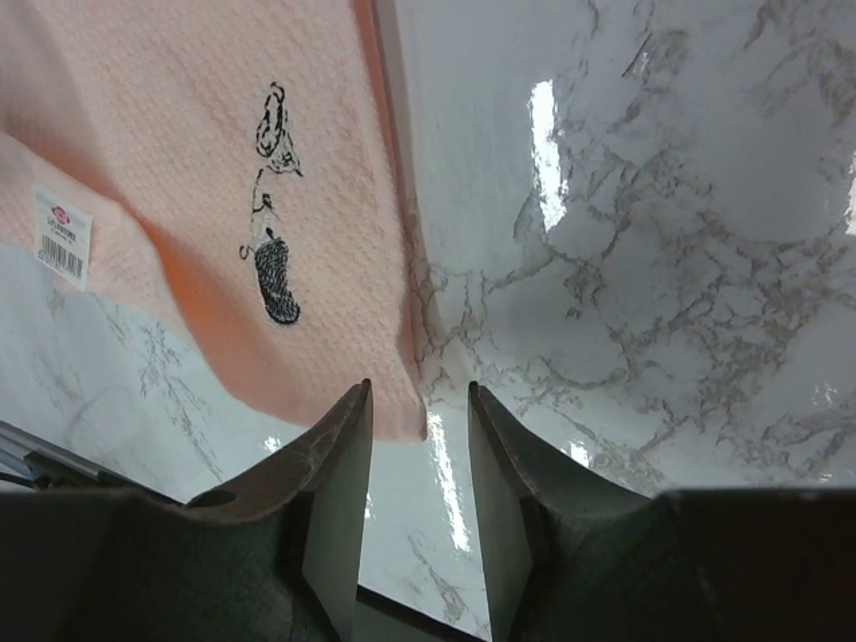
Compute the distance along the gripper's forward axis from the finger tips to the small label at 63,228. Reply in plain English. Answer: Along where the gripper points, the separation between its tips and the small label at 63,228 is 10.5 centimetres.
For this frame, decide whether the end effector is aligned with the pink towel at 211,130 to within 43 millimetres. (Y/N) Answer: N
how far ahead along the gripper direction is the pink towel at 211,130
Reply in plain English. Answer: In the gripper's forward direction, the gap from the tips to the pink towel at 211,130 measures 8.4 centimetres.
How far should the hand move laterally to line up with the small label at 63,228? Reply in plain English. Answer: With respect to the gripper tips, the lateral displacement of the small label at 63,228 is 16.2 centimetres to the left.
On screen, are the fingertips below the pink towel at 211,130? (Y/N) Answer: Y.
